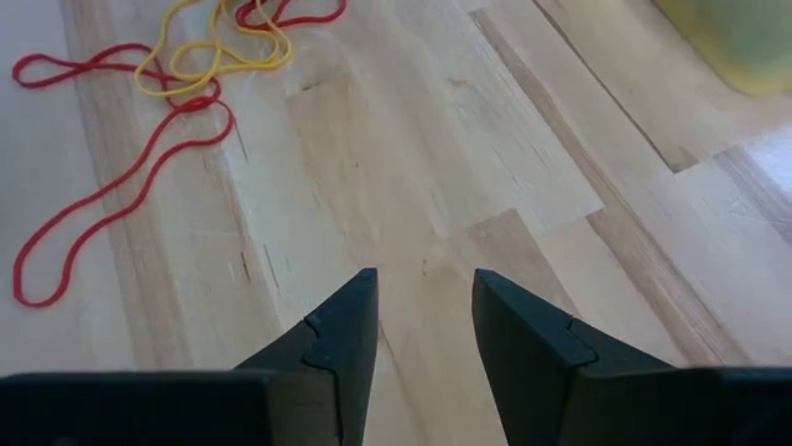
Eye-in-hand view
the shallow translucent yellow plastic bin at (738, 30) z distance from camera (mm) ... 240
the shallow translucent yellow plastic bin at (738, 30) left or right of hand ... right
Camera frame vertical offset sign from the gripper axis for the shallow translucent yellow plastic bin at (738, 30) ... up
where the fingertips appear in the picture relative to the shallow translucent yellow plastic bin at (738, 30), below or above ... below
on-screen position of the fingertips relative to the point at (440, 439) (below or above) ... above
